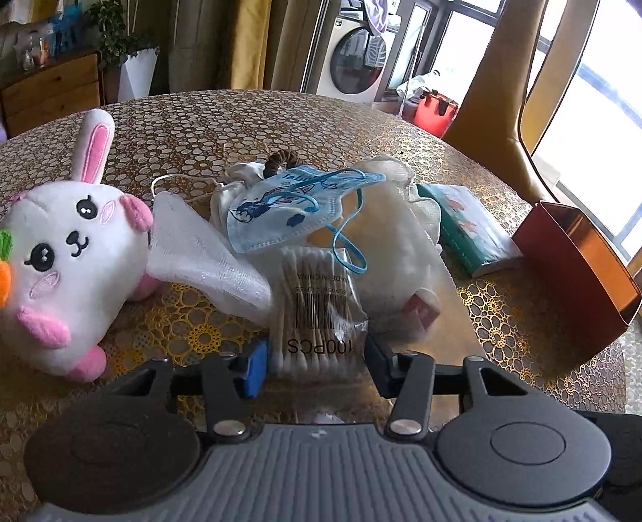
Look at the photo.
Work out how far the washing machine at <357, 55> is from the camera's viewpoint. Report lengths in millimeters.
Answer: About 1468 mm
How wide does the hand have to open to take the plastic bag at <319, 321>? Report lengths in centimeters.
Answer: About 4.9 cm
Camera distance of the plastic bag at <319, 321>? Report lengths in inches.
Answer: About 6.0 in
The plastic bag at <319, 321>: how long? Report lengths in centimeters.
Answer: About 7.1 cm
